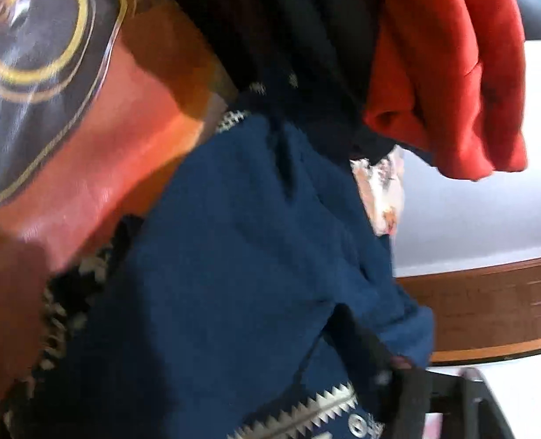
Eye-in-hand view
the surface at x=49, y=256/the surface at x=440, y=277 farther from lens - The surface at x=440, y=277
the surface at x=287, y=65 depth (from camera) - 15.8cm
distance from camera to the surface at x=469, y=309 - 157.3cm
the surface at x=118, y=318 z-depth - 6.9cm
